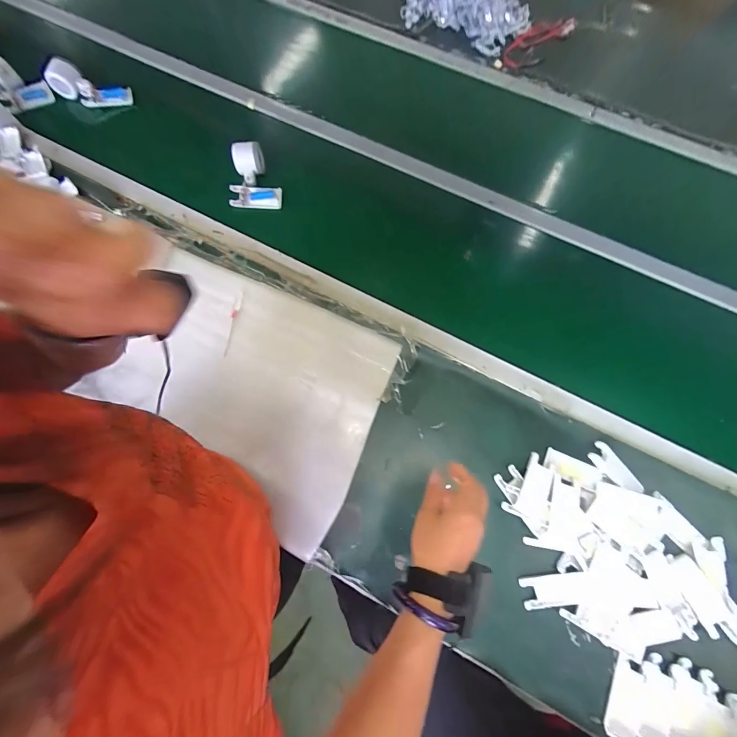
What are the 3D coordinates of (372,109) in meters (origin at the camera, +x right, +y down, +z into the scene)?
(0.013, -0.836, 1.092)

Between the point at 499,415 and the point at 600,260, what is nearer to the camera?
the point at 499,415

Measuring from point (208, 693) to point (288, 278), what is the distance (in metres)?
0.58

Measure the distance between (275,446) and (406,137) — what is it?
3.664 feet

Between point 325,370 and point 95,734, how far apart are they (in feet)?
1.54

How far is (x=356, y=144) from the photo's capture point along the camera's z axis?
2.463ft

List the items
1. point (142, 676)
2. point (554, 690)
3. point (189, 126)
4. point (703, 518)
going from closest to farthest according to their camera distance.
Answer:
point (142, 676)
point (554, 690)
point (703, 518)
point (189, 126)

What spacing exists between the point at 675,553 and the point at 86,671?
0.72m

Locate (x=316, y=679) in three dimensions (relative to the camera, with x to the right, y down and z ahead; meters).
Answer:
(-0.146, 0.879, 0.957)

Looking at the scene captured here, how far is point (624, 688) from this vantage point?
1.562 feet

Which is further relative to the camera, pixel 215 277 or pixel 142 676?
pixel 215 277

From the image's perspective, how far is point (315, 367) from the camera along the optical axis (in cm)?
59.6

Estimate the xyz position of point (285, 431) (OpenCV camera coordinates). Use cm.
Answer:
(-13.9, 10.6, 56.9)

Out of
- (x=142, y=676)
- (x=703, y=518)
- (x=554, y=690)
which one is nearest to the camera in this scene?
(x=142, y=676)

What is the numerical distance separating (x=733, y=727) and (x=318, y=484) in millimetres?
657

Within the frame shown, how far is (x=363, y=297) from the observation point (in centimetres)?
63.9

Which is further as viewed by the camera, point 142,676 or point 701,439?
point 701,439

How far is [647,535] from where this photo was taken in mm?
506

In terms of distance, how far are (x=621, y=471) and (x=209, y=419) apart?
679 mm

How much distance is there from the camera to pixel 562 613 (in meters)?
0.50

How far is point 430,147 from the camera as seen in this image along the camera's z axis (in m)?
1.14

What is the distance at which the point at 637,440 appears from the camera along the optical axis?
574mm

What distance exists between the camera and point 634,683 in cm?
47.8
